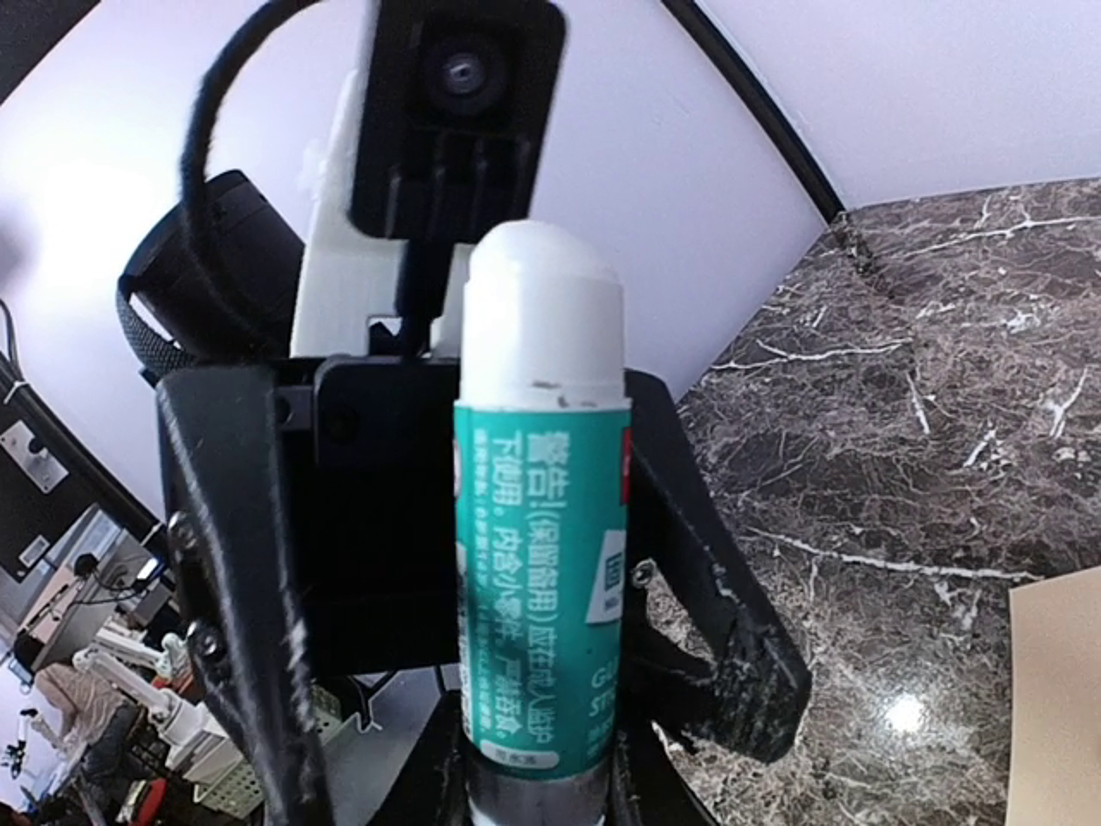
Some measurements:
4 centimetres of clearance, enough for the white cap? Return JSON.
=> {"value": true}
